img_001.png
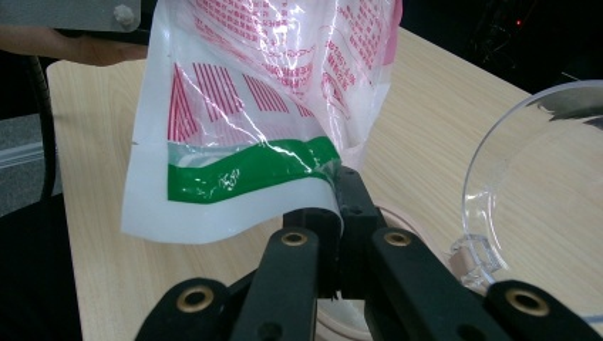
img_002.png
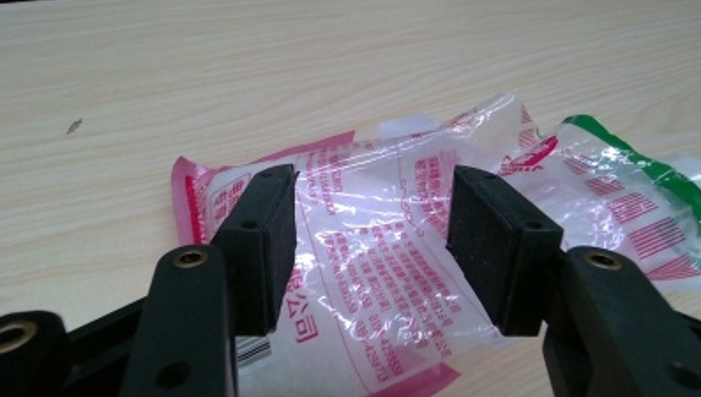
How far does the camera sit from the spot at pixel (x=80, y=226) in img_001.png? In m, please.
0.248
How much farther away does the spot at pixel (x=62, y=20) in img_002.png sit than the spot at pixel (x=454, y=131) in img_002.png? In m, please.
0.180
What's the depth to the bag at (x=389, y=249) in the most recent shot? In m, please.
0.149
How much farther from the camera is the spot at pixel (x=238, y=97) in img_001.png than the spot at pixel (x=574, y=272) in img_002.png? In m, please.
0.026
